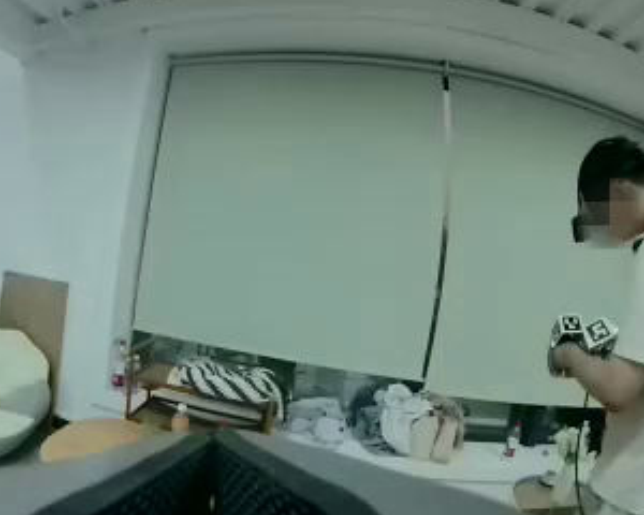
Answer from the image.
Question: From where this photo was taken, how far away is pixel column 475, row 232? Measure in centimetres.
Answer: 181.5 centimetres

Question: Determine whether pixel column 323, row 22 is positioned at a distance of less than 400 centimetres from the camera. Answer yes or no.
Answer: Yes

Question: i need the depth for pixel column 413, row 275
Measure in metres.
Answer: 1.786 metres

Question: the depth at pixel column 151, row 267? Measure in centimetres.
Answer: 174.0 centimetres

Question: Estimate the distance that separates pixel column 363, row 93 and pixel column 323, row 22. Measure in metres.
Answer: 0.453 metres

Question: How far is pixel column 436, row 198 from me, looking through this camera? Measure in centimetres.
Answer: 181.6 centimetres

